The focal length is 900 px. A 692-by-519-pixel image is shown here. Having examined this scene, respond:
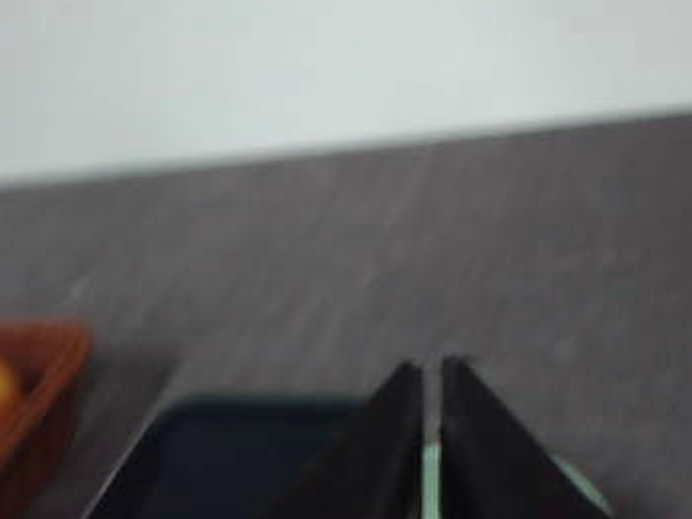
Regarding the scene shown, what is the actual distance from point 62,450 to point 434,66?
0.41 m

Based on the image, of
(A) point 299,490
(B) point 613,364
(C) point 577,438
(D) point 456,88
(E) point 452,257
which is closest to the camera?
(A) point 299,490

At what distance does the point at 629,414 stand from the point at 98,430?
327 millimetres

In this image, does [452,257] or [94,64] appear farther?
[94,64]

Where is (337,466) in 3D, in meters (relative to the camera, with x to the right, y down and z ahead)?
(-0.001, 0.021, 0.097)

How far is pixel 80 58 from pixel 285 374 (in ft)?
1.44

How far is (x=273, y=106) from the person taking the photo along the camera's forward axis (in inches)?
32.69

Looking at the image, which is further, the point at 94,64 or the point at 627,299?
the point at 94,64

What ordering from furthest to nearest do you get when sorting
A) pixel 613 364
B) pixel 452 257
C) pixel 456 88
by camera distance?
pixel 456 88
pixel 452 257
pixel 613 364

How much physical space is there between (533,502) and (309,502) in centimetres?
2.1

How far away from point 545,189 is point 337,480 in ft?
1.97

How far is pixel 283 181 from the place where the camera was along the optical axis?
0.80 meters

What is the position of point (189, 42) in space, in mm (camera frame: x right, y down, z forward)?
(-141, -196, 815)

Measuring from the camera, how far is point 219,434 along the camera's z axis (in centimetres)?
55.2

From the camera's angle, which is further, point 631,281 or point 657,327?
point 631,281

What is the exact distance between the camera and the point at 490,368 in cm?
53.1

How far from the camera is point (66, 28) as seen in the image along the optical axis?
847 millimetres

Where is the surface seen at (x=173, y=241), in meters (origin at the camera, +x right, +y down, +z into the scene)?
(-0.143, -0.016, 0.773)

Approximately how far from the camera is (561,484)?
0.296 ft

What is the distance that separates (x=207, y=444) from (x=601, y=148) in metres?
0.37

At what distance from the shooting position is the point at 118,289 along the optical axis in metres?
0.73

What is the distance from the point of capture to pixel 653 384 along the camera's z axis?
1.581 ft

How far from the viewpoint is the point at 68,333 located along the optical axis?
1.878ft
